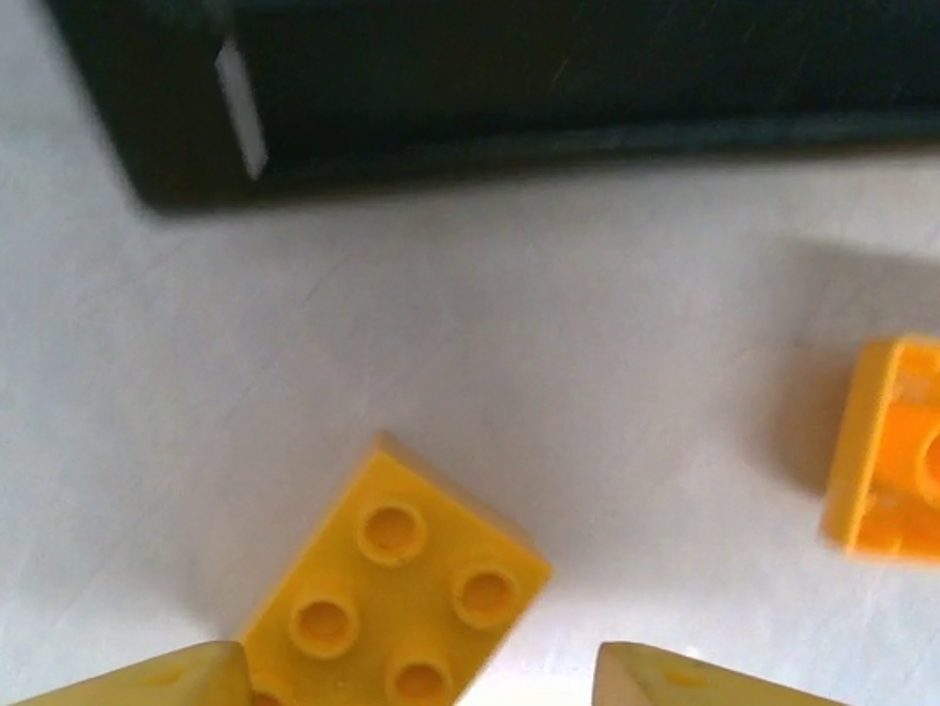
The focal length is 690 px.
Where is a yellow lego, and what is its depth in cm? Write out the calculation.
Pixel: (412, 583)
Endpoints: (290, 572), (458, 694)
Span in the image = √((458 - 290)² + (694 - 572)²) = 208 px
Physical span ≈ 3.0 cm
Depth = focal length × physical span / span in the image = 690 × 3.0 / 208 = 10.0 cm
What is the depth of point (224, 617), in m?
0.117
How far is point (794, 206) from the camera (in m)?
0.113
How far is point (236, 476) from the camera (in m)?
0.114
